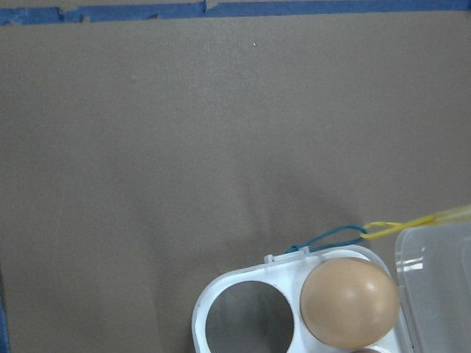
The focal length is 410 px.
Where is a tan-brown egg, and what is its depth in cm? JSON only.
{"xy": [350, 304], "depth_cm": 18.5}
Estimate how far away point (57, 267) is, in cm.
20.1
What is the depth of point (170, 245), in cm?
21.8
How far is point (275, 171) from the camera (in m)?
0.243
